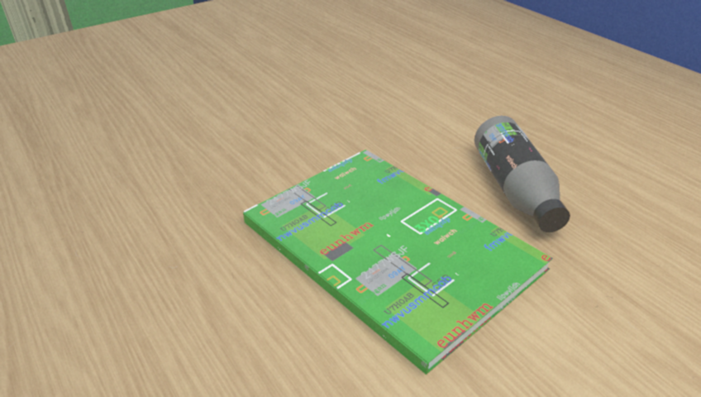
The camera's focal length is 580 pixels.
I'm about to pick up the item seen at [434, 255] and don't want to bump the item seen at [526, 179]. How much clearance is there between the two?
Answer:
2 centimetres
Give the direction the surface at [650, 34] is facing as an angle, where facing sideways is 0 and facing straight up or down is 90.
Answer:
0 deg
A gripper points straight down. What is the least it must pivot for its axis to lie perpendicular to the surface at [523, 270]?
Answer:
0 deg
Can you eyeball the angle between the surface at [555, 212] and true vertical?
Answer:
1 deg
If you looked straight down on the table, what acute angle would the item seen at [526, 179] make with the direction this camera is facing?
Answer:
9 deg
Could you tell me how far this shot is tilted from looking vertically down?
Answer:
52 deg
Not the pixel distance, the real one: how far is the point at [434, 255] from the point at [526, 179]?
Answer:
12 centimetres
